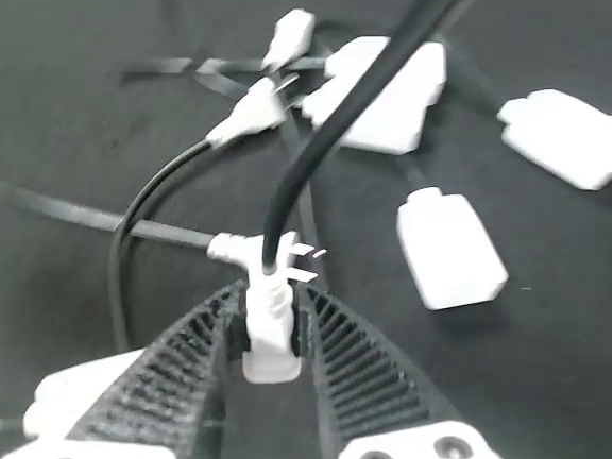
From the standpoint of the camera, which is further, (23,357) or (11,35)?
(11,35)

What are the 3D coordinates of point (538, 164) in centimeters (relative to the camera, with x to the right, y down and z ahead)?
(11.5, -3.2, 24.1)

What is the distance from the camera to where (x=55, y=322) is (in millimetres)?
223

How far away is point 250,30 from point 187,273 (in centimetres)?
15.2

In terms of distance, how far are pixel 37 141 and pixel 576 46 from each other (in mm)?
301

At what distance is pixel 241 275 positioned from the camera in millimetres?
227

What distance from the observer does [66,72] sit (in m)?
0.282

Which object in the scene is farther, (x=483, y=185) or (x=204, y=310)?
(x=483, y=185)

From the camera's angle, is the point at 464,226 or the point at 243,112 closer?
the point at 464,226

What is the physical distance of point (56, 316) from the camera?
0.224m

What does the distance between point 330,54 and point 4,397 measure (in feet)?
0.774

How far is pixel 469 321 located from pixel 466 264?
0.030 meters

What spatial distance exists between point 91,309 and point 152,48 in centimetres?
15.7

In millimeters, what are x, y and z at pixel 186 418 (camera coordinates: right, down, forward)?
(-21, 33, 85)

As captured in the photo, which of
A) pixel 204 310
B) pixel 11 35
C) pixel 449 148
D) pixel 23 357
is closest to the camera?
pixel 204 310

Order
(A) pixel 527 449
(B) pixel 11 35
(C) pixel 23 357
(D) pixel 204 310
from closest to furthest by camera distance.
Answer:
1. (D) pixel 204 310
2. (A) pixel 527 449
3. (C) pixel 23 357
4. (B) pixel 11 35

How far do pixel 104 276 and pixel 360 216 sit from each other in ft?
0.416

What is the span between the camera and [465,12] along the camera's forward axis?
0.924ft

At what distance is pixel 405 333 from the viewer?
0.213 meters

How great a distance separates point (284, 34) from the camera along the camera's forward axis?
0.258 metres

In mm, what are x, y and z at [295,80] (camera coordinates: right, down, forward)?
(-6, -83, 268)

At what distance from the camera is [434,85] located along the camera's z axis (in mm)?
247

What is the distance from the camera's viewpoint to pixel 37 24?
0.298 meters
